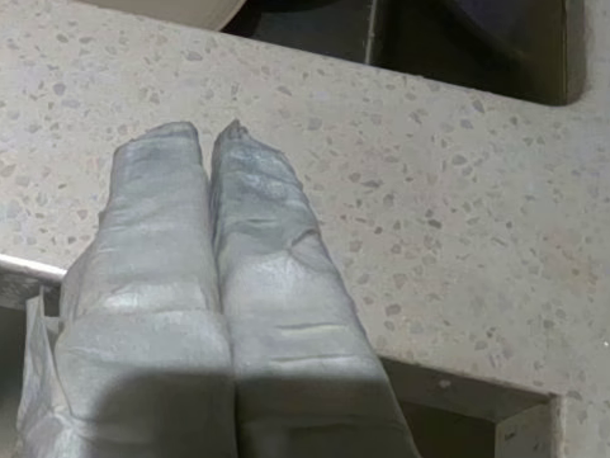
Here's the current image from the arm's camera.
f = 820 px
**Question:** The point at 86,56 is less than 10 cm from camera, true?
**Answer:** No.

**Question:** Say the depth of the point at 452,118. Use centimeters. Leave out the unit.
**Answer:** 27.7

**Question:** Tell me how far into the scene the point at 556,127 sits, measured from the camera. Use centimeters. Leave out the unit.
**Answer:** 28.5

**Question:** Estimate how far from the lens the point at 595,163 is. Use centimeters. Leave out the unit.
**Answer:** 28.3

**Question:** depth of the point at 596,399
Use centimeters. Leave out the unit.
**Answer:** 25.1

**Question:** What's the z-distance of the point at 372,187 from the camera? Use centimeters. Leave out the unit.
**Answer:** 26.0

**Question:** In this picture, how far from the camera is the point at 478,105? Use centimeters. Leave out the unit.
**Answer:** 28.1

